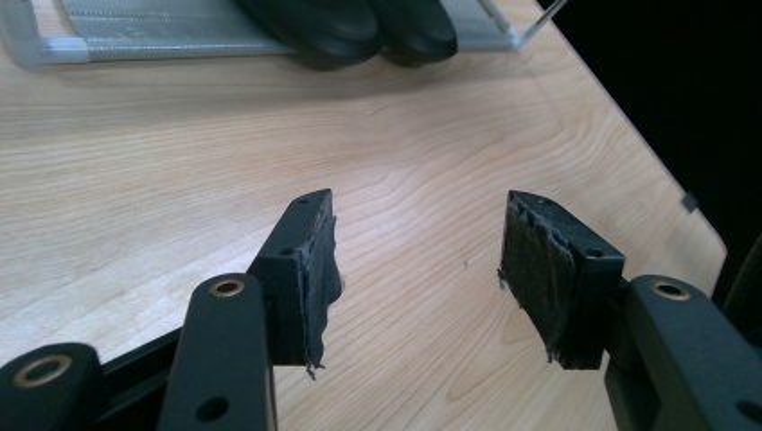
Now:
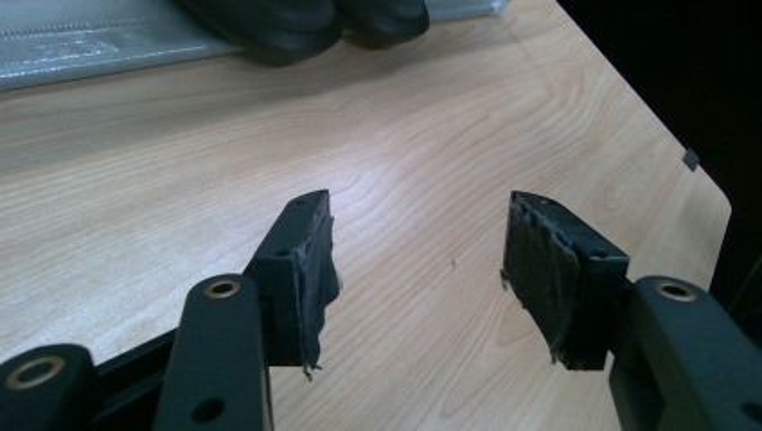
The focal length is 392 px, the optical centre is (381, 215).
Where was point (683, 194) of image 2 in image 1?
[680, 233]
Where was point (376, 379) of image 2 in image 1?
[391, 355]
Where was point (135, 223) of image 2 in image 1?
[191, 187]
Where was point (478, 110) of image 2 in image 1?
[495, 132]
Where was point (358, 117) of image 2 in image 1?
[388, 123]
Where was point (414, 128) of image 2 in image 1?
[436, 139]
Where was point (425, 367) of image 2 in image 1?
[435, 351]
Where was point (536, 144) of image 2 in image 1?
[545, 169]
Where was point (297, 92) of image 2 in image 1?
[336, 95]
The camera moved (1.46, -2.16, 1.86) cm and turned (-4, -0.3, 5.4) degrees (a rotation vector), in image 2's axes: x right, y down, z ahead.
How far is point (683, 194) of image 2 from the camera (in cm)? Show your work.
Same point in image 1: (680, 233)
Lens distortion: small
With the camera's turn undone = (680, 233) rotated by (4, 0.3, -5.4) degrees = (683, 177)
Parallax in y = 177 - 194 = -17 px
Pixels from centre = 177 - 215 = -38 px
Depth = (focal length * move down - pixels from centre * move ahead) / parallax = (392 * (-2.16) - (-38) * 1.86) / (-17) = (-846.72 - (-70.68)) / (-17) = -776.04 / (-17) = 45.6 cm
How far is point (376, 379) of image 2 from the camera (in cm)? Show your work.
Same point in image 1: (391, 355)
Lens distortion: small
With the camera's turn undone = (391, 355) rotated by (4, 0.3, -5.4) degrees = (404, 323)
Parallax in y = 323 - 379 = -56 px
Pixels from centre = 323 - 215 = 108 px
Depth = (focal length * move down - pixels from centre * move ahead) / parallax = (392 * (-2.16) - 108 * 1.86) / (-56) = (-846.72 - 200.88) / (-56) = -1047.6 / (-56) = 18.7 cm
